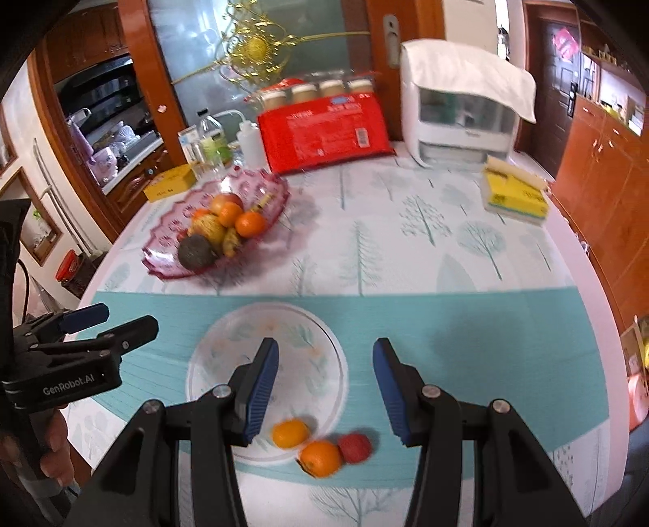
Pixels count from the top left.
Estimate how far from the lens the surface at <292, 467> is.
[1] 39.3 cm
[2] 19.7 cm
[2]
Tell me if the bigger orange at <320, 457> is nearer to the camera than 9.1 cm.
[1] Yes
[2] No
[2]
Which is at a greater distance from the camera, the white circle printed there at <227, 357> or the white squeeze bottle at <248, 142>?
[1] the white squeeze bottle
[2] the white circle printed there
[1]
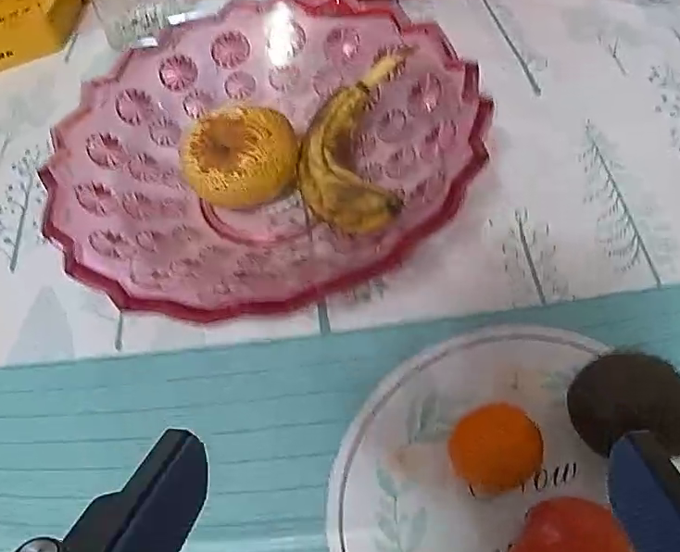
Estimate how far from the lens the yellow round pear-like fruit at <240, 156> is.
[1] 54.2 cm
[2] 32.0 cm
[2]
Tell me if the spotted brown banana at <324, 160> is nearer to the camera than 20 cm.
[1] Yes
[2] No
[2]
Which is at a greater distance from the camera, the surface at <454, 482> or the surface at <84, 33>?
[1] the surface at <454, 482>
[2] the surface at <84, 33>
[2]
